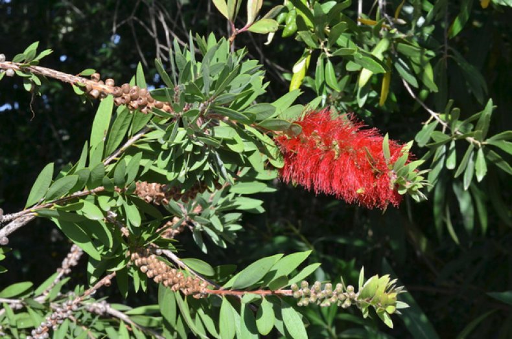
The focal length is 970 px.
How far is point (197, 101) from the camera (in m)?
0.633
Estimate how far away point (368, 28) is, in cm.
90.9
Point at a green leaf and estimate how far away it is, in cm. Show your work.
Location: (102, 121)
Endpoints: (93, 148), (109, 96)
Span in pixels = sqrt((109 - 93)**2 + (148 - 96)**2) = 54 px
Real span ~ 4.0 cm
Depth = focal length * real span / span in pixels = 970 * 4.0 / 54 = 71.9 cm
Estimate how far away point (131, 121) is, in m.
0.702
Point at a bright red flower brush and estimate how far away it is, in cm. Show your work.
Location: (340, 160)
Endpoints: (278, 135), (401, 197)
Span in pixels = sqrt((401 - 278)**2 + (197 - 135)**2) = 138 px
Real span ~ 9.3 cm
Depth = focal length * real span / span in pixels = 970 * 9.3 / 138 = 65.4 cm
